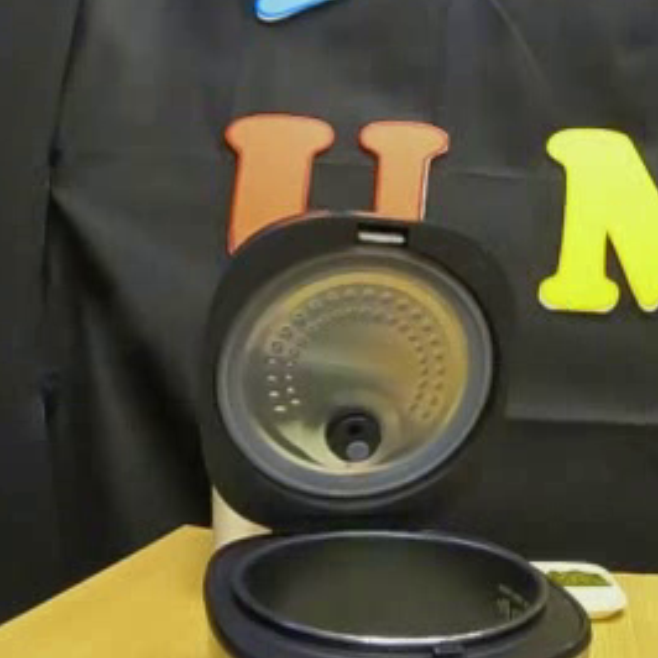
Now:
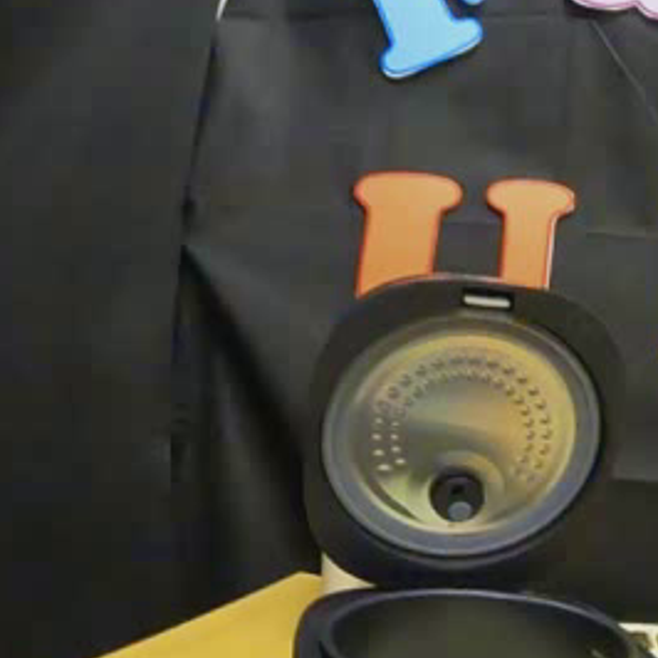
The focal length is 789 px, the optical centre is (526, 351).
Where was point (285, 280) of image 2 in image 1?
[155, 226]
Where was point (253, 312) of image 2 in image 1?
[122, 259]
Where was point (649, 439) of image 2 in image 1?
[529, 376]
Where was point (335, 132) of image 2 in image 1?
[205, 75]
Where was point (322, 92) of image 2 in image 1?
[193, 36]
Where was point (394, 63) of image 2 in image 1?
[268, 6]
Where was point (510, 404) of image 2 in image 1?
[405, 341]
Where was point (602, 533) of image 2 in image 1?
[490, 469]
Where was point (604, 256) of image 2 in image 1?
[478, 196]
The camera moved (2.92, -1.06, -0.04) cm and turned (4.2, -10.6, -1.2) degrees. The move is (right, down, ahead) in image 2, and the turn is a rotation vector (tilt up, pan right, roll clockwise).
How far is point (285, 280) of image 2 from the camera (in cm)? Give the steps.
Match in image 1: (155, 226)
Lens distortion: too large to triangulate
Depth by eye ~ 116.1 cm
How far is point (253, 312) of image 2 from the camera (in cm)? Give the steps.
Match in image 1: (122, 259)
Lens distortion: too large to triangulate
Depth by eye ~ 115.2 cm
